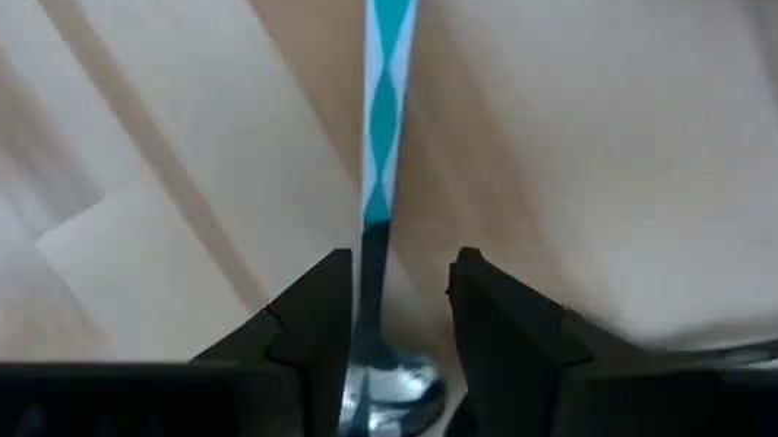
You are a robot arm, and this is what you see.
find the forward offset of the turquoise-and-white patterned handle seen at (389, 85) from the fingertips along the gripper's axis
roughly 10 millimetres
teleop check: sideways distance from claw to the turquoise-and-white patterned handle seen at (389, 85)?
left by 2 millimetres
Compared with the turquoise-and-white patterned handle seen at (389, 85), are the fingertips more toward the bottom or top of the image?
bottom
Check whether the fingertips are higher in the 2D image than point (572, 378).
yes
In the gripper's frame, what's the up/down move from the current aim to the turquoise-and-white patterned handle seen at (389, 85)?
up by 41 millimetres
